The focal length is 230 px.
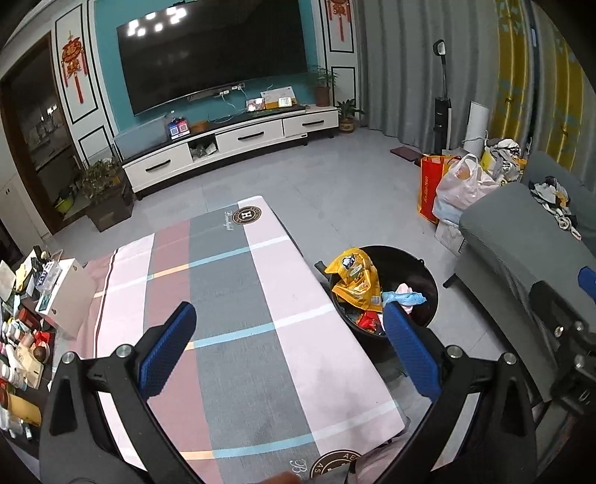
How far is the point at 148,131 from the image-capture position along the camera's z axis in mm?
1480

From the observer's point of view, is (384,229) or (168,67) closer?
(384,229)

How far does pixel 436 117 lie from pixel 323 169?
103.0 centimetres

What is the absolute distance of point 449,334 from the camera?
671 mm

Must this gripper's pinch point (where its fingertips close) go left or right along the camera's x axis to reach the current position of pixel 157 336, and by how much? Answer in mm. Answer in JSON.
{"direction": "left", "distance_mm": 53}

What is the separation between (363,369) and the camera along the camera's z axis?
1.005 feet

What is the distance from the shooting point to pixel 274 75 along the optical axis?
1754 millimetres

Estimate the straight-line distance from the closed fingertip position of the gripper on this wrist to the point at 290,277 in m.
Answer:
0.331

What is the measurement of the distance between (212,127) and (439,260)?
6.174 ft

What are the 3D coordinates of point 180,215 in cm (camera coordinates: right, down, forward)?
(-75.0, -16.2, 145.2)

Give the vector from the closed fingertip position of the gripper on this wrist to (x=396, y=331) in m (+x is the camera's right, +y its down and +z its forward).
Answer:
(0.050, 0.008, -0.039)

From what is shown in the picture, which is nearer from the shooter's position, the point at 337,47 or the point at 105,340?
the point at 105,340

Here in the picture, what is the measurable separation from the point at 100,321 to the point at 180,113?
1929mm

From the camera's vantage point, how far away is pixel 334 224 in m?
1.215

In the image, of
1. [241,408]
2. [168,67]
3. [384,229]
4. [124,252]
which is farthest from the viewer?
[168,67]

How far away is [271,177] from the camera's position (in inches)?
65.87

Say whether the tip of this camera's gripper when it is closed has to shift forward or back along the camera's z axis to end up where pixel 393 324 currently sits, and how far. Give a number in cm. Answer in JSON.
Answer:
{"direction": "back", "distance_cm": 3.4}

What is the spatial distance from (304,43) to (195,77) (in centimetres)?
112.8

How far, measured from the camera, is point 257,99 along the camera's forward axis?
188.1 centimetres

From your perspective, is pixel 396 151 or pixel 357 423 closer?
pixel 357 423

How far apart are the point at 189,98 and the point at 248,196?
3.800 ft

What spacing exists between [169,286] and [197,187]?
1442mm

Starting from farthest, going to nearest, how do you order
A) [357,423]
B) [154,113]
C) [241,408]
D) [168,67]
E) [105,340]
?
[154,113] > [168,67] > [105,340] > [241,408] > [357,423]

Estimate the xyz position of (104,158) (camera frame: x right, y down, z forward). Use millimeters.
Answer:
(-1745, -765, 1541)

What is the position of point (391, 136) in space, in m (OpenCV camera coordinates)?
(1.149, -1.154, 2.217)

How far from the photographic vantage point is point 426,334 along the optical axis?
2.95 inches

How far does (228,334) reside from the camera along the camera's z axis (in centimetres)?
37.4
